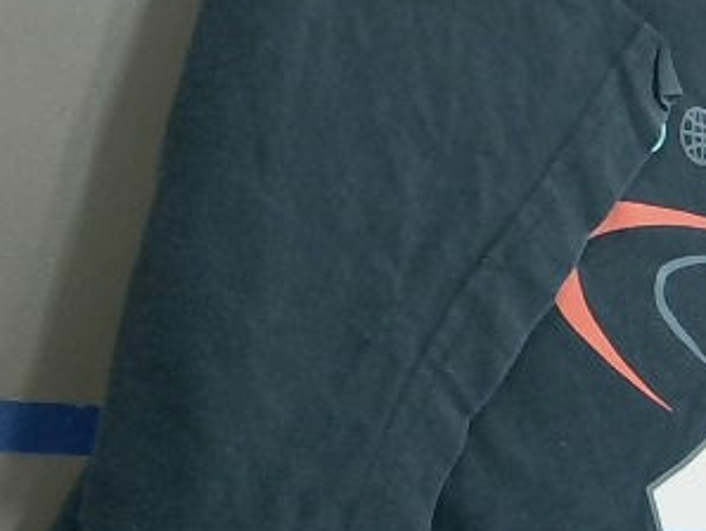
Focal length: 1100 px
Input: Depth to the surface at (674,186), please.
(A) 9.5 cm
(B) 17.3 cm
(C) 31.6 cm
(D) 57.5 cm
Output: (C)
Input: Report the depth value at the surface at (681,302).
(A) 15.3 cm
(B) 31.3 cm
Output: (B)
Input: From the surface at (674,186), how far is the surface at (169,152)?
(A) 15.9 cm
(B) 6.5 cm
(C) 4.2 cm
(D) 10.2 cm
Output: (A)
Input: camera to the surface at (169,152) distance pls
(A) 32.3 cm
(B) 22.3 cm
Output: (B)
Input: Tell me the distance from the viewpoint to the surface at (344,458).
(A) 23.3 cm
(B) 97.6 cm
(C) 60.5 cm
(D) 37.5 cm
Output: (A)
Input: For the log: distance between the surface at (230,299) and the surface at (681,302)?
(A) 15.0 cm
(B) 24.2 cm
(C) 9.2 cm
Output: (A)
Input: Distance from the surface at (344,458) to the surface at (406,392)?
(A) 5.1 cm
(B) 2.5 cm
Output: (B)
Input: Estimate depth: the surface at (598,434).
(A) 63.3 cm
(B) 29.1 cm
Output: (B)
